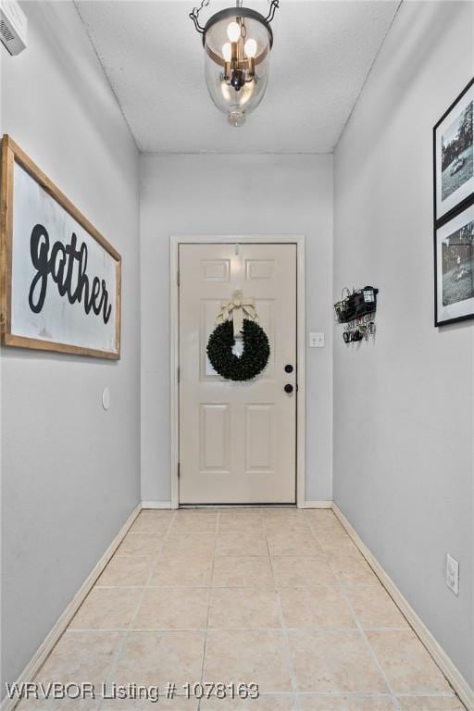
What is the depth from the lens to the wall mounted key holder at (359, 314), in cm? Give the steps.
Edge pixels: (355, 289), (355, 343)
Physical span parallel to the image plane ~ 30.8 cm
Span in pixels = 343 - 289 = 54 px
Focal length ~ 450 px
Depth = focal length * physical span / span in pixels = 450 * 30.8 / 54 = 256.7 cm
